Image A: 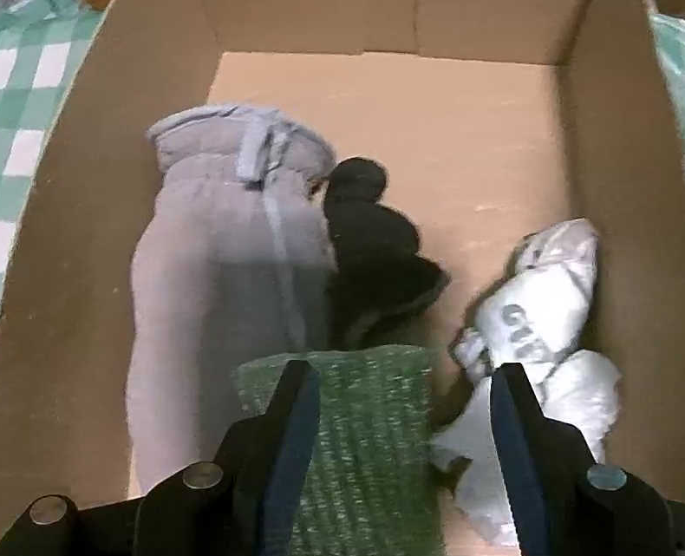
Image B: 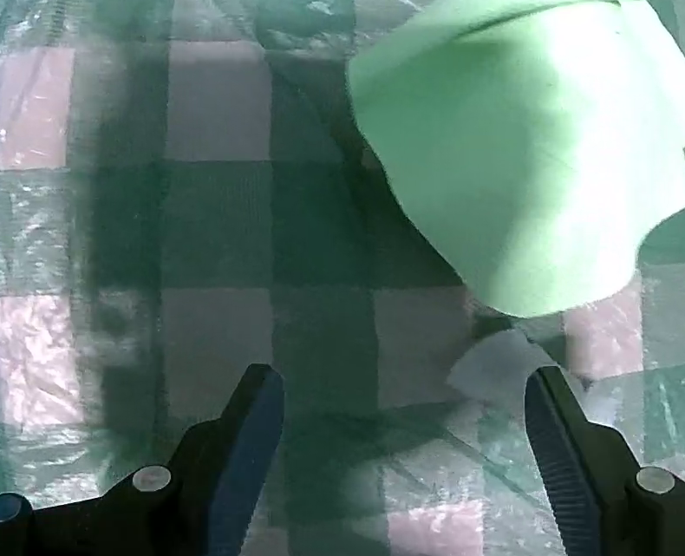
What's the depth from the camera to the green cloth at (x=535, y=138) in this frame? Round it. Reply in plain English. Somewhere near 11 cm.
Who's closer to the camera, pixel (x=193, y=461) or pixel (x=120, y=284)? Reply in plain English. The closer one is pixel (x=193, y=461).
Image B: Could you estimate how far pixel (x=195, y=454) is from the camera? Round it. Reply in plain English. Somewhere near 9 cm.
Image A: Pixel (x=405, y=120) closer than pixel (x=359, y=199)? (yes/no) No.
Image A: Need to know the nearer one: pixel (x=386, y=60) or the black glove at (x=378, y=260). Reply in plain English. The black glove at (x=378, y=260) is nearer the lens.
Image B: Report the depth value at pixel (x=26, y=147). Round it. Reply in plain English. Roughly 13 cm.
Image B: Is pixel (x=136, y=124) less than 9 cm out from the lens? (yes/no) No.
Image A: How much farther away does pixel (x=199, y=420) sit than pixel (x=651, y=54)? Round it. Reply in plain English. The gap is 5 cm.
